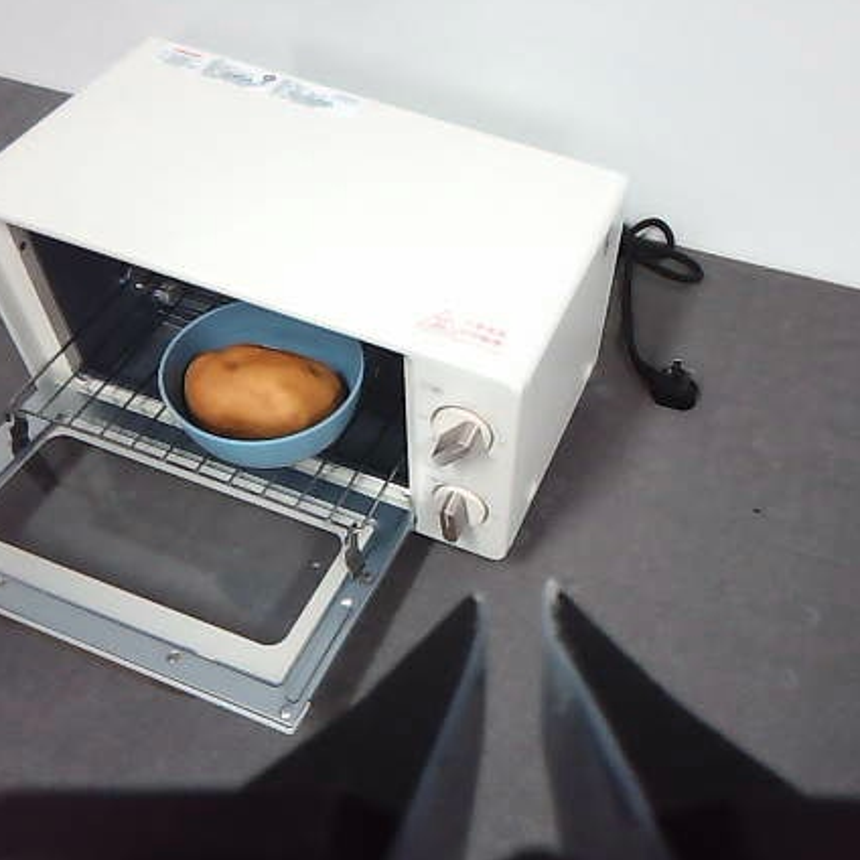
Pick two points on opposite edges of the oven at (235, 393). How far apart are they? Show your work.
Actual size: about 39.5 cm
Edge pixels: (151, 676), (328, 87)
Size in the image = sqrt((328 - 151)^2 + (676 - 87)^2) = 615 px
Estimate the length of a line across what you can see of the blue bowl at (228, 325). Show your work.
Actual size: about 11.6 cm
Edge pixels: (163, 358), (350, 420)
Size in the image = sqrt((350 - 163)^2 + (420 - 358)^2) = 197 px
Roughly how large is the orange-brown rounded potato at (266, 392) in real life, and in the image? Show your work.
Actual size: about 9.2 cm
Edge pixels: (185, 392), (343, 392)
Size in the image = 343 - 185 = 158 px
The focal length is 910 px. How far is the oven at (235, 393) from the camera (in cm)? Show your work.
Distance = focal length * actual size / size in the image = 910 * 39.5 / 615 = 58.4 cm
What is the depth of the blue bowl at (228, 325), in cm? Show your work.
Distance = focal length * actual size / size in the image = 910 * 11.6 / 197 = 53.6 cm
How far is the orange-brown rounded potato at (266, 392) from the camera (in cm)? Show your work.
Distance = focal length * actual size / size in the image = 910 * 9.2 / 158 = 53.0 cm
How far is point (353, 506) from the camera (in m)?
0.617
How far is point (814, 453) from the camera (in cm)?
72.9
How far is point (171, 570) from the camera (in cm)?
61.7
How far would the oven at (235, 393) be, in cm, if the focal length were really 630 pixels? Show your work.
Distance = focal length * actual size / size in the image = 630 * 39.5 / 615 = 40.5 cm
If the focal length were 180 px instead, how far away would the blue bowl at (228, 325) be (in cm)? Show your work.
Distance = focal length * actual size / size in the image = 180 * 11.6 / 197 = 10.6 cm
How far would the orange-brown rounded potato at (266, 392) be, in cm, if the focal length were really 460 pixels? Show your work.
Distance = focal length * actual size / size in the image = 460 * 9.2 / 158 = 26.8 cm
